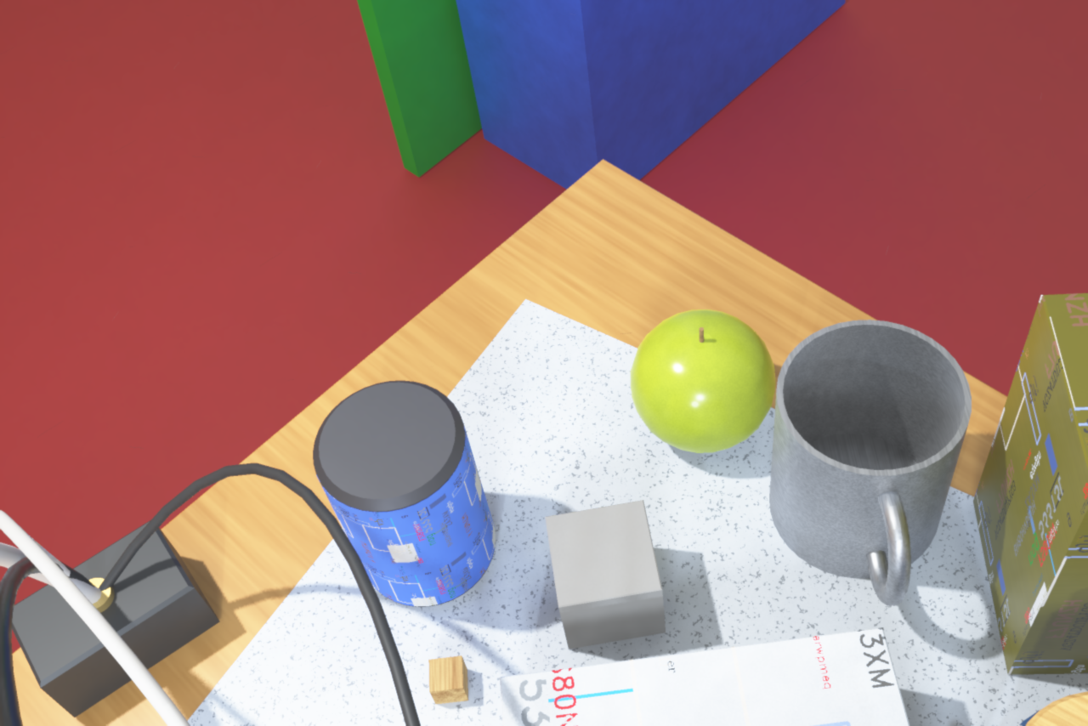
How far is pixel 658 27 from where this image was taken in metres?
1.623

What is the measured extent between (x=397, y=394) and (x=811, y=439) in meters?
0.234

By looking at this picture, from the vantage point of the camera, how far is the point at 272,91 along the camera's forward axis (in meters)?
2.009

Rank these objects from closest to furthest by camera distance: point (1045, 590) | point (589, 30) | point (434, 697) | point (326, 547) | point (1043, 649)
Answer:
point (1045, 590)
point (1043, 649)
point (434, 697)
point (326, 547)
point (589, 30)

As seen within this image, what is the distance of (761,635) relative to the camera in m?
0.625

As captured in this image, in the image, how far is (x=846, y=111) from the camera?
1.834 metres

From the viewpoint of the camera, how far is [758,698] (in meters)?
0.540

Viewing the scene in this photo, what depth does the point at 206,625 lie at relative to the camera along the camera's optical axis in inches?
25.86

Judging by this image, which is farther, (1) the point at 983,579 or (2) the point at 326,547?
(2) the point at 326,547

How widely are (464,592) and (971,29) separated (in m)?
1.574

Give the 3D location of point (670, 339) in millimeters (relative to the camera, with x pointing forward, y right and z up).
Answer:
(654, 67, 12)

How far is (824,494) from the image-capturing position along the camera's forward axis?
58.4cm

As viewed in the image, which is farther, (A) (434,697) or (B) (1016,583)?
(A) (434,697)

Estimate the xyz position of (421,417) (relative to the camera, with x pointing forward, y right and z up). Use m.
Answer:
(0.593, -0.059, -0.026)

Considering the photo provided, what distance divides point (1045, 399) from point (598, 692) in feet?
0.753

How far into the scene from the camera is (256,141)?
6.368ft

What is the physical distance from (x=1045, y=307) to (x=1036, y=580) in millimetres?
122
